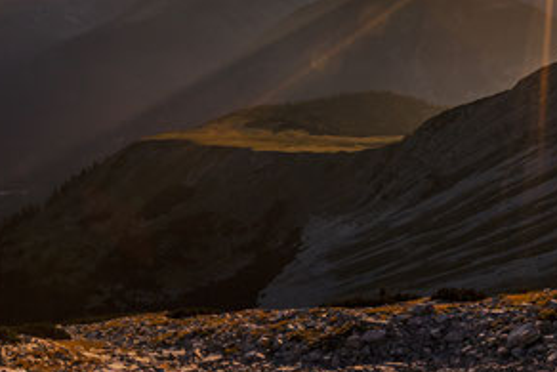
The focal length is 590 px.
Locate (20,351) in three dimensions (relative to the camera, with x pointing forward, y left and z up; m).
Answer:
(25.62, 11.29, -7.17)

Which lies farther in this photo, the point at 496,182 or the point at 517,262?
the point at 496,182

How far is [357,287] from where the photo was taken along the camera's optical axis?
233ft

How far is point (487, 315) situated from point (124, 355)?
18409 millimetres

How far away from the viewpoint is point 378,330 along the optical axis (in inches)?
1211

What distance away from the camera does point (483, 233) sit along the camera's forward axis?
6948 centimetres

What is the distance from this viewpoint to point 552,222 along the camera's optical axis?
6399 centimetres

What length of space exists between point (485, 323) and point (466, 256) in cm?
3664

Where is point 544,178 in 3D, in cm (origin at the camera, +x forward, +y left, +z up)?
(7612, -3298, 118)

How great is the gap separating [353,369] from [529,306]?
9.46m

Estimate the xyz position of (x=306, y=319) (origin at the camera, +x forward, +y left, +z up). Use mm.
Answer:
(36517, -1555, -7945)

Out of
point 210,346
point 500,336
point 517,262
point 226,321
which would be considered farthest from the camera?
point 517,262

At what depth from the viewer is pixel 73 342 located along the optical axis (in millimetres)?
37650

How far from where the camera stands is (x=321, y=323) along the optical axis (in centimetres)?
3447

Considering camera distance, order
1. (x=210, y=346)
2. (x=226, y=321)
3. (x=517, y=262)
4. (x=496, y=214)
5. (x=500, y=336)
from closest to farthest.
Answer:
(x=500, y=336), (x=210, y=346), (x=226, y=321), (x=517, y=262), (x=496, y=214)

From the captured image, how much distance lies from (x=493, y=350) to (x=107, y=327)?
35006 millimetres

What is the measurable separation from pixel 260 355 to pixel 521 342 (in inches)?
500

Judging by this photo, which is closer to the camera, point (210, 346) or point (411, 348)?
point (411, 348)

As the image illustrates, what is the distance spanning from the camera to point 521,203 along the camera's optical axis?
7238 centimetres

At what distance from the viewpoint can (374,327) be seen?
103 ft

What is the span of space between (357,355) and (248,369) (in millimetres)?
5326

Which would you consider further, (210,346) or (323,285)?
(323,285)

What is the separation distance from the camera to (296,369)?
2899 cm
